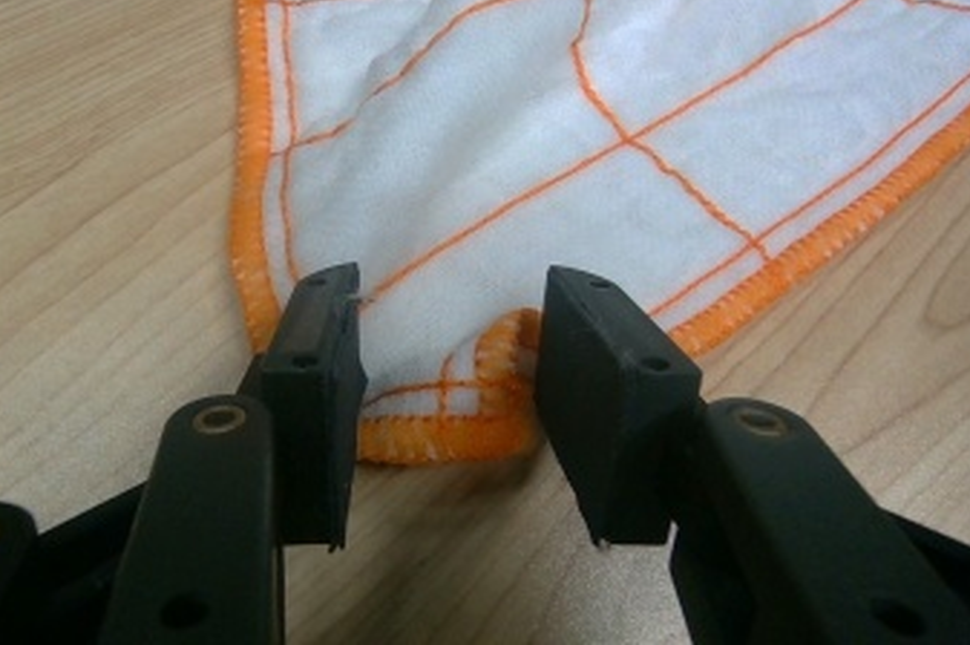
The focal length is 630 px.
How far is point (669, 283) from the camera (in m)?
0.118
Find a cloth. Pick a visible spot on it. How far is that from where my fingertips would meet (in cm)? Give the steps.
Where the fingertips would meet: pixel (447, 341), depth ≈ 11.4 cm
Cloth: pixel (591, 96), depth ≈ 14.3 cm
Forward = object depth - fingertip depth = 14.3 - 11.4 = 2.9 cm
Right of the fingertips ≈ 3.6 cm
Down from the fingertips ≈ -5.4 cm
Total distance = √(forward² + right² + down²) = √(2.9² + 3.6² + (-5.4)²) = 7.1 cm
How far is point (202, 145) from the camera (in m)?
0.135
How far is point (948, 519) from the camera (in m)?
0.105
